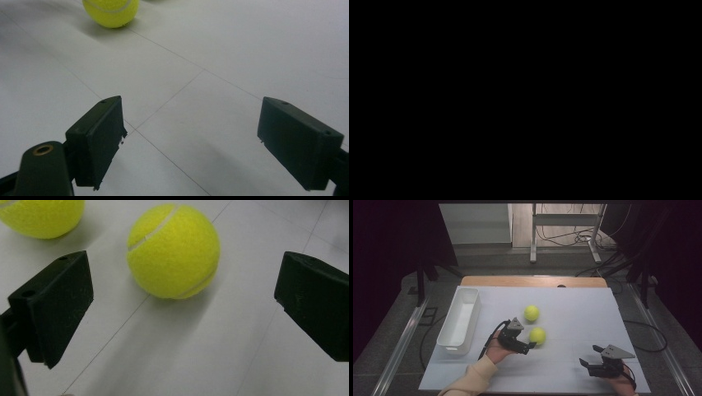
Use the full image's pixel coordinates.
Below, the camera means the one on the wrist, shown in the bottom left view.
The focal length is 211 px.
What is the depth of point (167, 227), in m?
0.123
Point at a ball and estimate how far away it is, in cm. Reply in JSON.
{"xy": [174, 250], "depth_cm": 12.0}
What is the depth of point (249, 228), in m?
0.220
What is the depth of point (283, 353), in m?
0.160
